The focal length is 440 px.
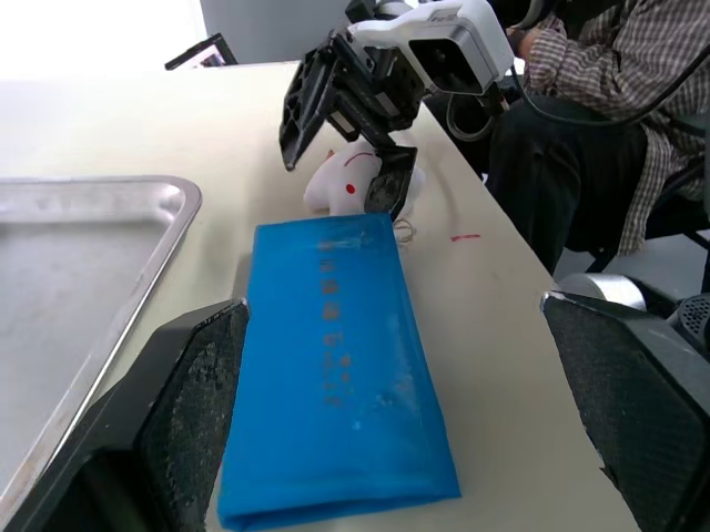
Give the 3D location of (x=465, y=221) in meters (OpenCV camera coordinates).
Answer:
(0.074, -0.030, 0.296)

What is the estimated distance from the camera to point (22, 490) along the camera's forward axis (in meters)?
0.160

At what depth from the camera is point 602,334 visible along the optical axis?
0.078m

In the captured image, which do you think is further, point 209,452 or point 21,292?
point 21,292

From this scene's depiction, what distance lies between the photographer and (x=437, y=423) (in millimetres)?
158

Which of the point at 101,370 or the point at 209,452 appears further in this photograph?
the point at 101,370

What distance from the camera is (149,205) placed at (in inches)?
12.52

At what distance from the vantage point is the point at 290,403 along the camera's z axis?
6.57 inches

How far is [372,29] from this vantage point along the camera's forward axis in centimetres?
23.5

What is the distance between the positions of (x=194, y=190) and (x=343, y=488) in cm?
23.9

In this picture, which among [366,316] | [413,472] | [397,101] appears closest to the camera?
[413,472]

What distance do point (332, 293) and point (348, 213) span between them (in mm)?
78

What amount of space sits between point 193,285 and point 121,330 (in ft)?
0.156

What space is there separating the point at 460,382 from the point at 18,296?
0.268 meters

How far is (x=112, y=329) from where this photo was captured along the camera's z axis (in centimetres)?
22.4

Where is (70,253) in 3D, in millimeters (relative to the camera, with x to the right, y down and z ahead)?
(-195, -8, 296)

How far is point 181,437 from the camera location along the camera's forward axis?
0.065 metres

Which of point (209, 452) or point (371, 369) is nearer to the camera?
point (209, 452)

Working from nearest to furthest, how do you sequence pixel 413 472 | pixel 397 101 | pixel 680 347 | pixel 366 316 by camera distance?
pixel 680 347, pixel 413 472, pixel 366 316, pixel 397 101

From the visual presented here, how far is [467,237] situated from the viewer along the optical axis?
281 mm

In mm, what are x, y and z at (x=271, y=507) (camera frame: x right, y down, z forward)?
(-27, 78, 139)

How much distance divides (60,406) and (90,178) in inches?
7.53

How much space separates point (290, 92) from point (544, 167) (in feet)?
2.414
